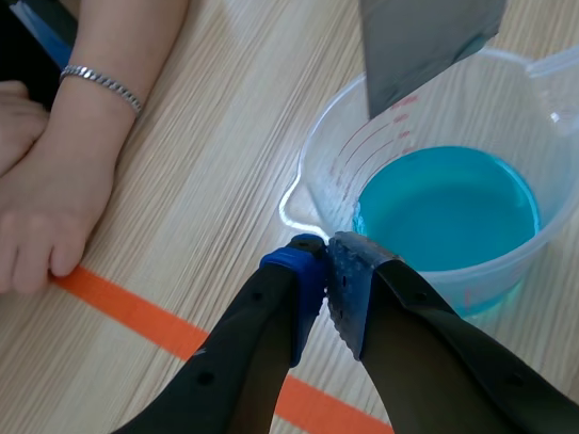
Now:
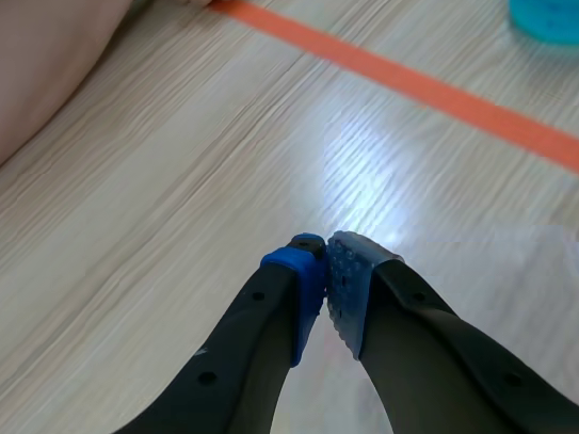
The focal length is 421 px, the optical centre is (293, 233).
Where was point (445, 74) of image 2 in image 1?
[315, 371]
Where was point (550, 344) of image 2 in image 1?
out of view
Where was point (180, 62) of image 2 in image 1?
[29, 376]
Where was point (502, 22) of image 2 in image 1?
hidden
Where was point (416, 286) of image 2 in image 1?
on the gripper
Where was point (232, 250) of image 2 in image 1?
out of view
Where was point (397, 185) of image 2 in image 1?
out of view
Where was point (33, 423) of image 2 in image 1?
out of view
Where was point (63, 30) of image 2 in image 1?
out of view
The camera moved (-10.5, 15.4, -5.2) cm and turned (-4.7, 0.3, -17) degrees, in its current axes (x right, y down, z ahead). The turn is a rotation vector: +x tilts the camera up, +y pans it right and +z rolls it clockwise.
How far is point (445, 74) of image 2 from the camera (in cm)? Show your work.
Same point in image 1: (315, 371)
Lens distortion: small
With the camera's turn undone = (315, 371) rotated by (4.7, -0.3, 17) degrees = (277, 334)
Parallax in y = 334 - 74 = 260 px
Pixels from centre = 334 - 233 = 101 px
Depth = (focal length * move down - pixels from centre * move ahead) / parallax = (421 * 15.4 - 101 * (-5.2)) / 260 = (6483.4 - (-525.2)) / 260 = 7008.6 / 260 = 27.0 cm
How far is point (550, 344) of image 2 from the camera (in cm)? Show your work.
Same point in image 1: out of view, so can't triangulate
Estimated depth: about 18.6 cm
